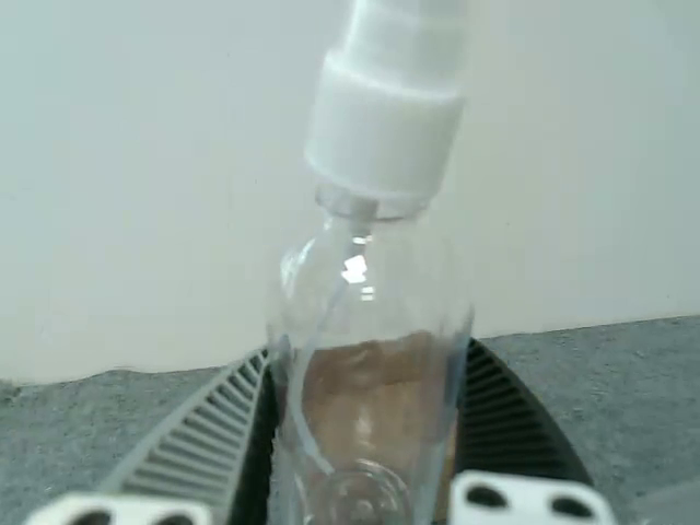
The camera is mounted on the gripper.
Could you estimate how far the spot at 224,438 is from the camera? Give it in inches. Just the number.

3.5

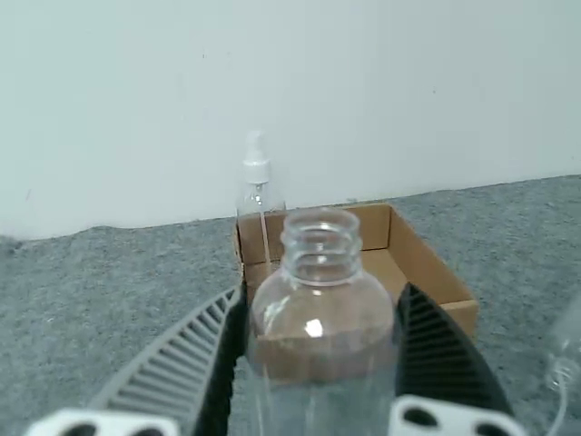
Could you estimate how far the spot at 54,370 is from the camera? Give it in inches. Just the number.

12.9

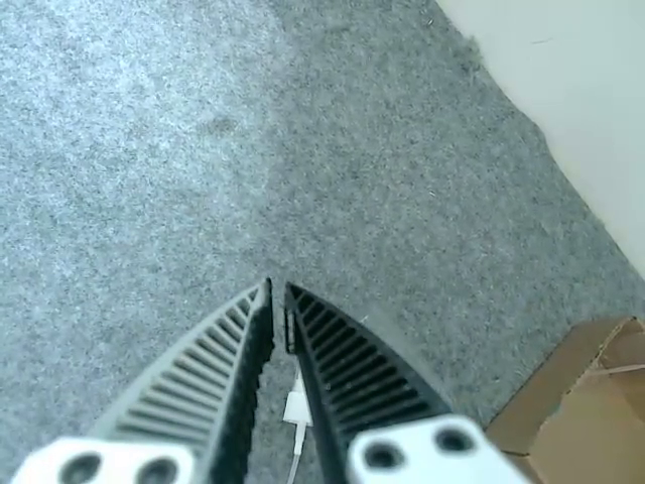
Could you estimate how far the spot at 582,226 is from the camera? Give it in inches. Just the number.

18.4

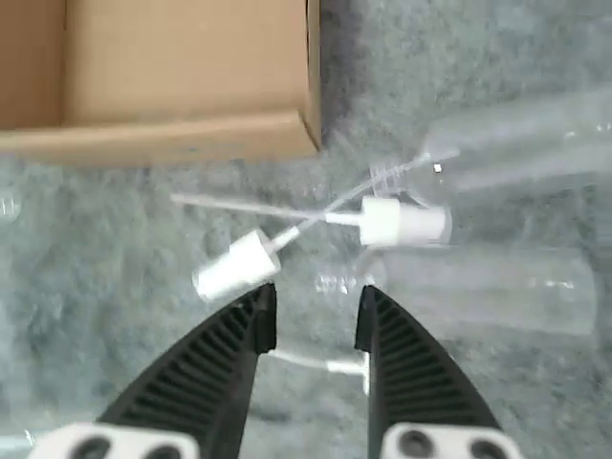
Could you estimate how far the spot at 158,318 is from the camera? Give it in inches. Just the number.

9.3

